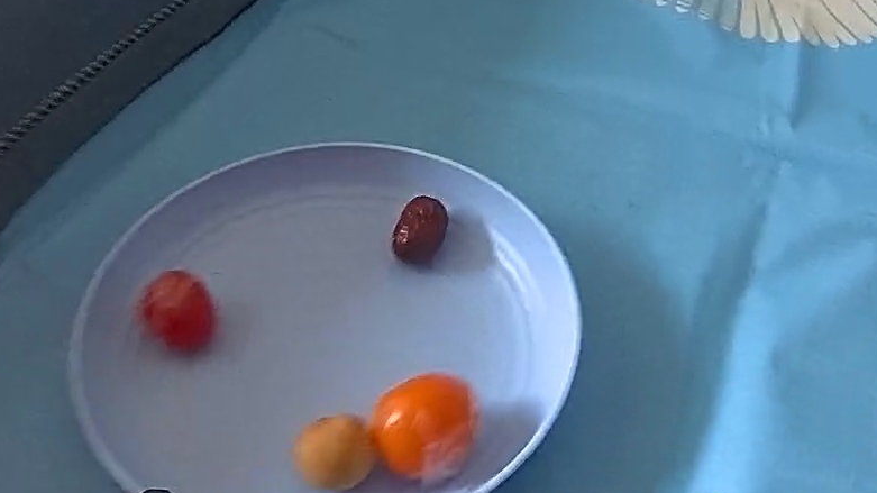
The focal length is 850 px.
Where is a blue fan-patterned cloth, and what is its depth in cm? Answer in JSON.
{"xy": [725, 185], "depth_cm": 39.3}
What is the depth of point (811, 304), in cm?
34.4
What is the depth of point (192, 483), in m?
0.295
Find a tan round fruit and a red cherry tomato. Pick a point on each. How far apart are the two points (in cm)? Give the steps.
Tan round fruit: at (335, 452), depth ≈ 28.3 cm
Red cherry tomato: at (177, 309), depth ≈ 32.4 cm
Difference across the image ≈ 8.4 cm
Depth difference = 32.4 - 28.3 = 4.1 cm
Straight-line distance = sqrt(difference across the image^2 + depth difference^2) = sqrt(8.4^2 + 4.1^2) = 9.3 cm
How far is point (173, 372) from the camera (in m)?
0.328
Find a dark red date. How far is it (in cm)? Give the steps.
Position in the image: (419, 230)
Edge pixels: (405, 264), (435, 198)
Size in pixels = sqrt((435 - 405)^2 + (264 - 198)^2) = 72 px
Physical size ≈ 3.1 cm
Depth = focal length * physical size / size in pixels = 850 * 3.1 / 72 = 36.6 cm
